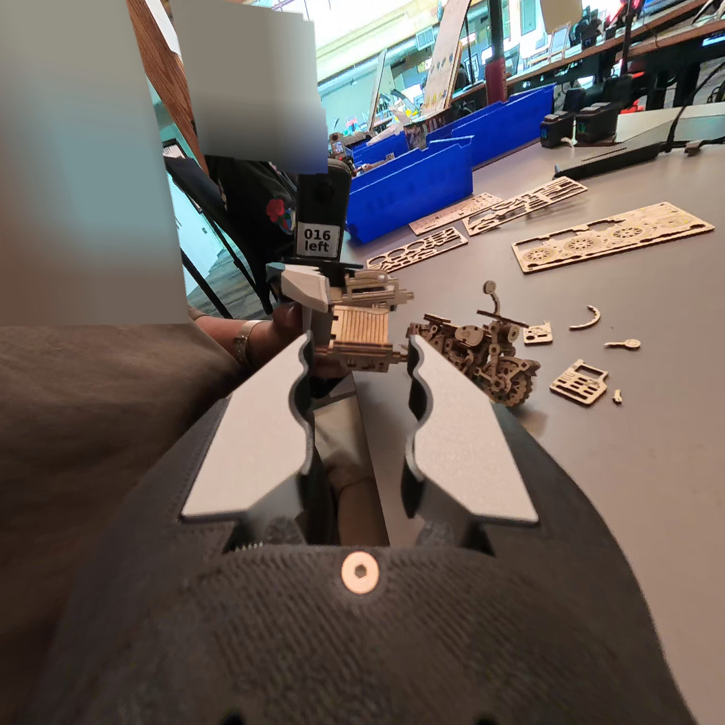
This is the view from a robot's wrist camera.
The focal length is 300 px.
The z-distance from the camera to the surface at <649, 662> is 44 millimeters.
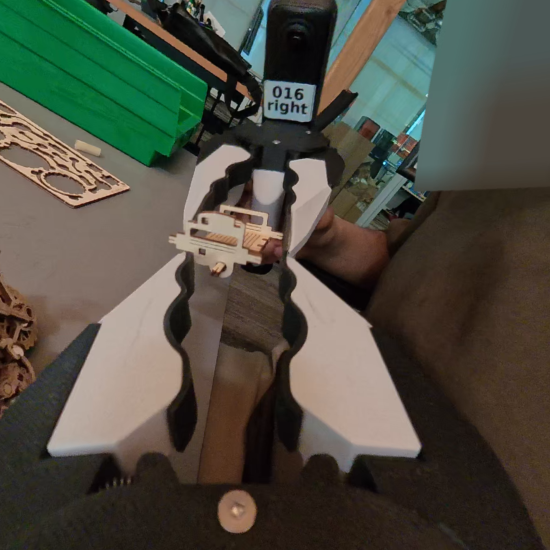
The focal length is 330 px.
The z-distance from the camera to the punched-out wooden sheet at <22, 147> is 282 millimeters.
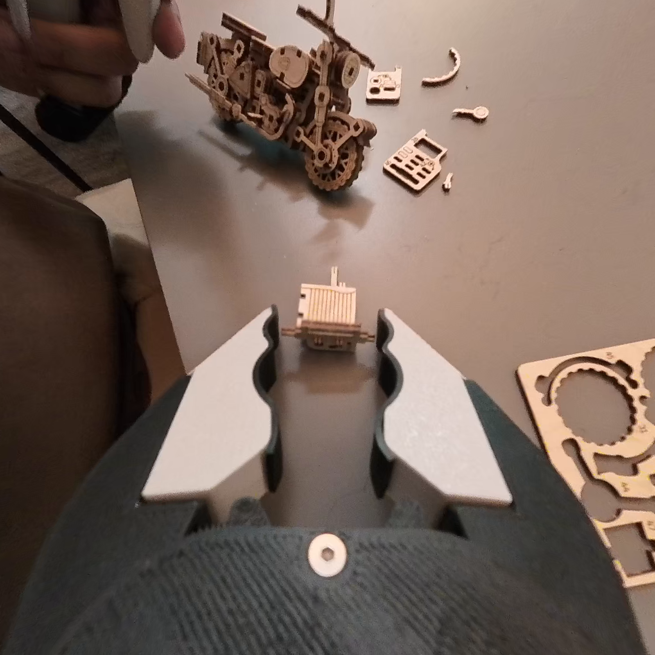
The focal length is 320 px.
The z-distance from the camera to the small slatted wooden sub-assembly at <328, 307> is 148 millimeters.
